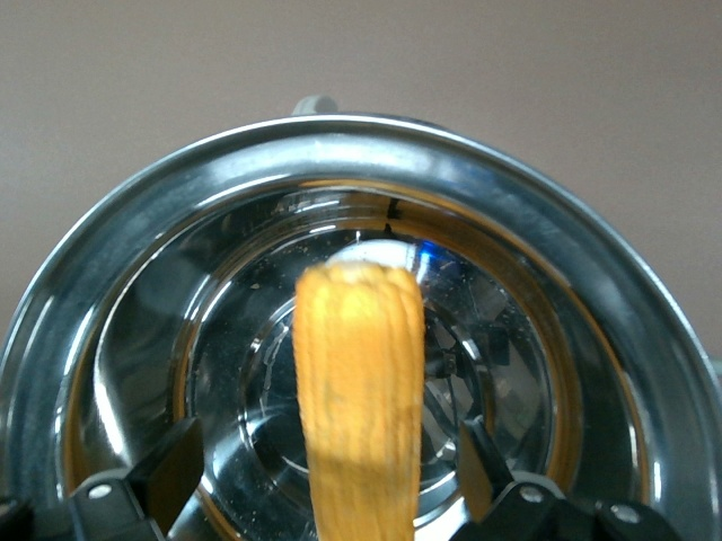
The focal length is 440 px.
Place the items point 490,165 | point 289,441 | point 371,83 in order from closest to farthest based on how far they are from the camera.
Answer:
point 490,165 < point 289,441 < point 371,83

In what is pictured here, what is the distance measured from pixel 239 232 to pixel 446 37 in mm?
178

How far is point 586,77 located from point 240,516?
12.02 inches

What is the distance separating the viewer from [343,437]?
16.2cm

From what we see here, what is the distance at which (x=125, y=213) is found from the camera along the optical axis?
0.477 feet

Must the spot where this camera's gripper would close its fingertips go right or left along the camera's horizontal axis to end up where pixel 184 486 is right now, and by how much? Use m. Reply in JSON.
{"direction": "left", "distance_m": 0.045}

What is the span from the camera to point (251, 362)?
9.18 inches

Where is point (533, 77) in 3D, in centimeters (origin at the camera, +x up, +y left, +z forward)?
(11.4, -9.9, 25.4)

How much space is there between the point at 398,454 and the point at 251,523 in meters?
0.11

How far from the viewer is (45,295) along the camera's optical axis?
0.15 meters

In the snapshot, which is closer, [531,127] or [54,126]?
[531,127]

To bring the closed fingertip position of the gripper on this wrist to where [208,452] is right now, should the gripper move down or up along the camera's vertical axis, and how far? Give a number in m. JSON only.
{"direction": "down", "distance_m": 0.033}

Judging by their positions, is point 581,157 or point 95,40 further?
point 95,40

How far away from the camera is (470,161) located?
5.17 inches

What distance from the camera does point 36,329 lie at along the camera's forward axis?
149 mm

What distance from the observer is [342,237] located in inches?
8.22

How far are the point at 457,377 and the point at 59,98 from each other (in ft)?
1.05

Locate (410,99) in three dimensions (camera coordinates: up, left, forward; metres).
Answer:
(0.105, -0.028, 0.264)

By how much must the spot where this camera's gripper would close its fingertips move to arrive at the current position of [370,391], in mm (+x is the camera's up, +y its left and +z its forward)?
(17, -13, -8)

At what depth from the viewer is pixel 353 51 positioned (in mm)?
269

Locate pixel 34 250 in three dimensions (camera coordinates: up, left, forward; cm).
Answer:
(1.5, 22.9, 30.0)

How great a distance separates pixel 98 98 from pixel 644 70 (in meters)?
0.34

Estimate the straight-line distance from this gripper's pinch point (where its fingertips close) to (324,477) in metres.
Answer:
0.02

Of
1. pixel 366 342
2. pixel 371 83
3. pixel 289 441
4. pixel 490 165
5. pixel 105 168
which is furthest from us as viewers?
pixel 105 168

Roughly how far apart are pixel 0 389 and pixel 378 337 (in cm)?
13.1

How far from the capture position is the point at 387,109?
26.6 cm

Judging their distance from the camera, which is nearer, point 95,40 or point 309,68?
point 309,68
